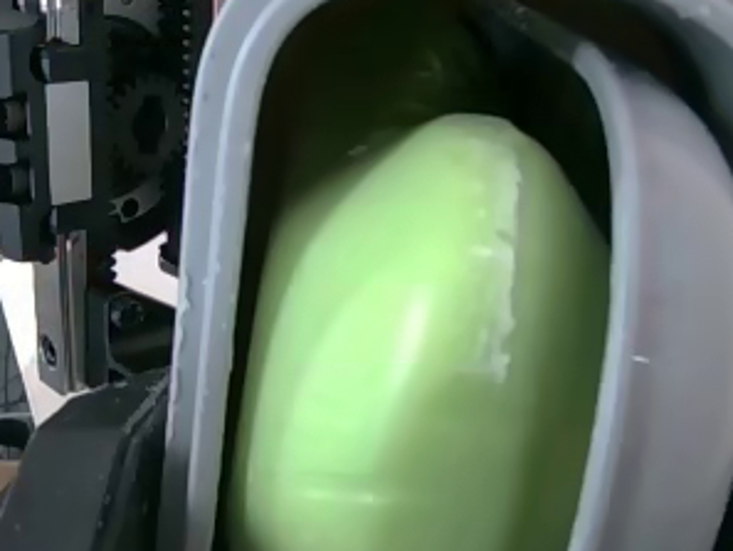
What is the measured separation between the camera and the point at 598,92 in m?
0.067

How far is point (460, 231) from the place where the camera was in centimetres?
6.2

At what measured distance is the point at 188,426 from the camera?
2.68 inches

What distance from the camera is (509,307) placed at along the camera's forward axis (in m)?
0.061

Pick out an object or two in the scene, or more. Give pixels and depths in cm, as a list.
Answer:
- pale green soap bar (420, 399): 5.8 cm

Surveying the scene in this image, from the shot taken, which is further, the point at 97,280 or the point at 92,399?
the point at 97,280

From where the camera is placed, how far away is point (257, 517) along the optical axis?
65 millimetres

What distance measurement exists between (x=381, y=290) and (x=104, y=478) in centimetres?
2.4

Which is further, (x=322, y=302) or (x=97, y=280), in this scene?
(x=97, y=280)

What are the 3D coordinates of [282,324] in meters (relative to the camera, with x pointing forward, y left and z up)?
(0.067, 0.006, -0.003)

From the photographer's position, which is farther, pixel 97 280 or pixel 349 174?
pixel 97 280

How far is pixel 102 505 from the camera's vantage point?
0.209 ft

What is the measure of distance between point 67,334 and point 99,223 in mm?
19

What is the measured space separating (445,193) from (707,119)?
21 millimetres

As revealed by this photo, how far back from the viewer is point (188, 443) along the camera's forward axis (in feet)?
0.224

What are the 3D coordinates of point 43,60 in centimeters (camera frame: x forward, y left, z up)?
(13.6, 4.6, 3.1)

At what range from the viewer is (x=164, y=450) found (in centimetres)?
7.3

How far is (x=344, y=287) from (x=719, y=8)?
3.1cm
